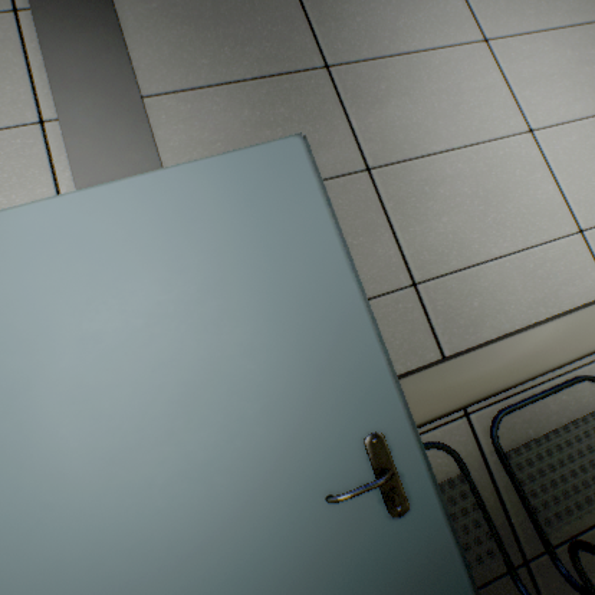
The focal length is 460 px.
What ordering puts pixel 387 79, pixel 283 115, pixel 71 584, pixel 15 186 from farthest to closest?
pixel 387 79
pixel 283 115
pixel 15 186
pixel 71 584

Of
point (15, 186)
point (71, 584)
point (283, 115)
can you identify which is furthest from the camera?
point (283, 115)

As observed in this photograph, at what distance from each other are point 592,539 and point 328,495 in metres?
1.04

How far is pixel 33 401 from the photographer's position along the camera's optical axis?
128 centimetres

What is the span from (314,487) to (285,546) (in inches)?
6.4

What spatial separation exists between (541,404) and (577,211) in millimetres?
839

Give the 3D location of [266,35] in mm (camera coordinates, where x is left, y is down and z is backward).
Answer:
(131, -1097, -1821)

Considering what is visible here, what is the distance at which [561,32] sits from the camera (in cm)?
216

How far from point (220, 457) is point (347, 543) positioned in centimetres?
41

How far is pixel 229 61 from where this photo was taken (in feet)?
5.78

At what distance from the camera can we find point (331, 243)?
4.78 ft

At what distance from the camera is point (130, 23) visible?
1.70 metres

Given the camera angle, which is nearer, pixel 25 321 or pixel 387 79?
pixel 25 321

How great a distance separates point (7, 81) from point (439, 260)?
1716mm

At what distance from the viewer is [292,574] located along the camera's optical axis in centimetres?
129

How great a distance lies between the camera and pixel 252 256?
1.42 m

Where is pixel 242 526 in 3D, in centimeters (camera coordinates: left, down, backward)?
(15, 61, -129)

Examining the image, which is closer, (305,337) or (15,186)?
(305,337)

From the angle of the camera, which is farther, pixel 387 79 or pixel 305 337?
pixel 387 79

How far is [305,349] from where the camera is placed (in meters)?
1.39

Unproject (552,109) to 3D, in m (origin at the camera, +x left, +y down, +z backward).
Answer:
(-1.16, -0.86, -2.05)

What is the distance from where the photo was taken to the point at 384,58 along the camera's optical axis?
1.92 m

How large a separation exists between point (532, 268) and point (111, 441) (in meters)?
1.64
